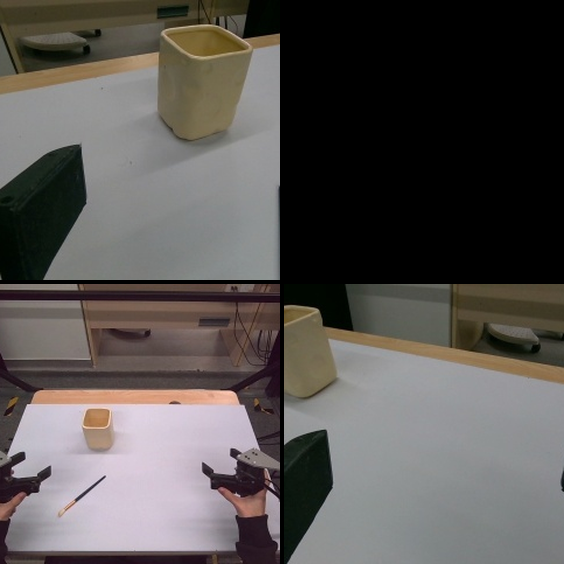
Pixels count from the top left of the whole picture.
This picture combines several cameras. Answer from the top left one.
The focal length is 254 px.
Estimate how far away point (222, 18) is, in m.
1.83
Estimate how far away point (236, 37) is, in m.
0.28
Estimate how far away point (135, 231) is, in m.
0.22
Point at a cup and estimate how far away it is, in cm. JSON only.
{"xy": [203, 81], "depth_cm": 24.6}
